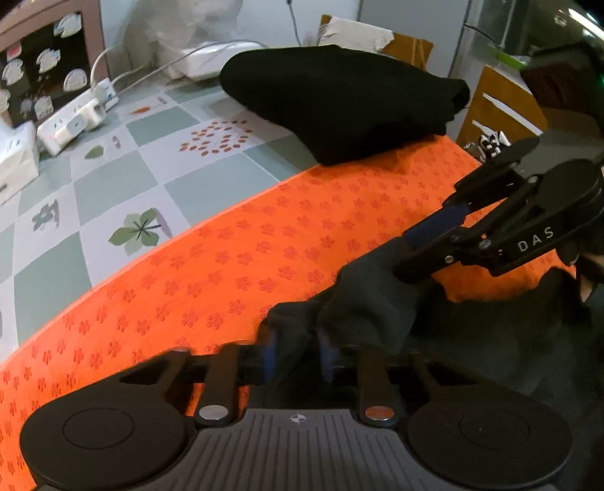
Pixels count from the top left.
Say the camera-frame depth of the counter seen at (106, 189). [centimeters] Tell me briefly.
It's 25.3 cm away.
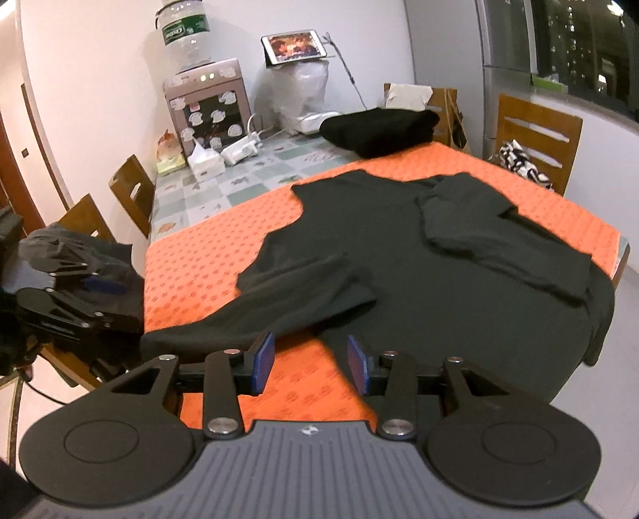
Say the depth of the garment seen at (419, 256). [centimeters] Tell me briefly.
It's 38.6 cm away.
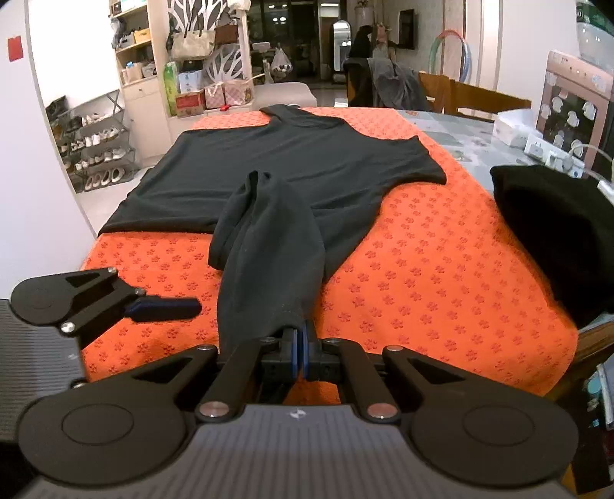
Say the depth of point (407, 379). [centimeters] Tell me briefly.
It's 6.8 cm away.
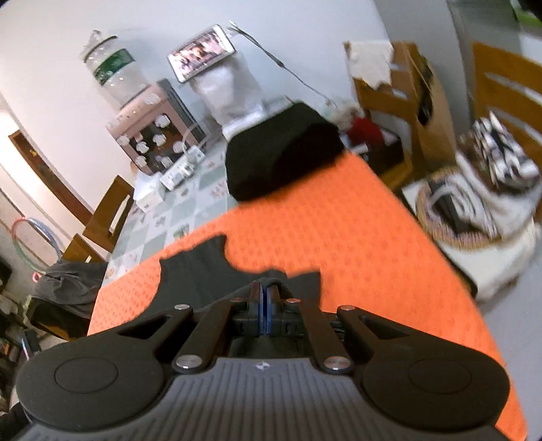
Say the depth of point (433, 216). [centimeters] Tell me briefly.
It's 60.0 cm away.
